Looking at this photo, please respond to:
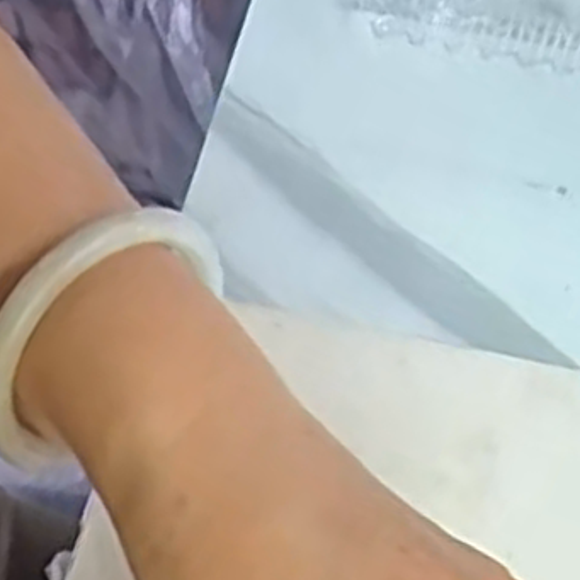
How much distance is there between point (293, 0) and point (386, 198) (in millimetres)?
110

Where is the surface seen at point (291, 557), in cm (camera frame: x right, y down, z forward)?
(0.0, 5.4, 23.3)

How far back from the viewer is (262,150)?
433mm

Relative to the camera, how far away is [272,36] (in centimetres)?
47.0

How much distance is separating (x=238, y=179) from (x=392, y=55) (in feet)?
0.294

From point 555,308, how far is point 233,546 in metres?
0.200

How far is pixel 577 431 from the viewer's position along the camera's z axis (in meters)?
0.372

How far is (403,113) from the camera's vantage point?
447 mm

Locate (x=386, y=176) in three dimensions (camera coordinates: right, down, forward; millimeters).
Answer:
(36, -42, 426)

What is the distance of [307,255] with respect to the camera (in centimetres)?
41.0

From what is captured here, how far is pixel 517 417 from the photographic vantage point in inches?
14.77

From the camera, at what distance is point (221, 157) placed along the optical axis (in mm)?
431

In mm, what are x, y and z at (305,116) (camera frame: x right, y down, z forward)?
(6, -66, 441)

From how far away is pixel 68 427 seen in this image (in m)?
0.252

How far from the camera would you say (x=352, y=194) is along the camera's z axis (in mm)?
421
